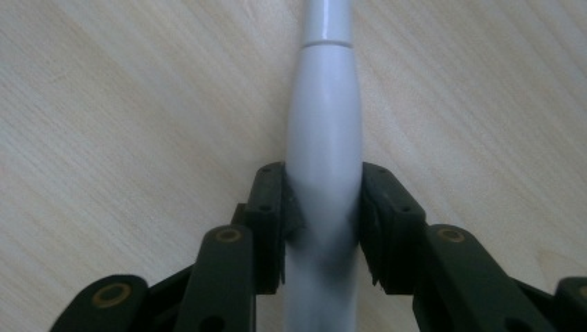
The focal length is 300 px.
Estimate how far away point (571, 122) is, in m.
0.11
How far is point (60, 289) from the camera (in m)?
0.12
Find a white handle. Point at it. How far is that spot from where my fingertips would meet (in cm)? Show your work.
Where the fingertips would meet: at (316, 183), depth ≈ 11.2 cm
White handle: at (326, 104), depth ≈ 8.0 cm
Ahead = object depth - fingertip depth = 8.0 - 11.2 = -3.2 cm
Right of the fingertips ≈ 0.0 cm
Down from the fingertips ≈ -2.3 cm
Distance = √(ahead² + right² + down²) = √((-3.2)² + 0.0² + (-2.3)²) = 3.9 cm
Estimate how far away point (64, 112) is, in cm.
10.9
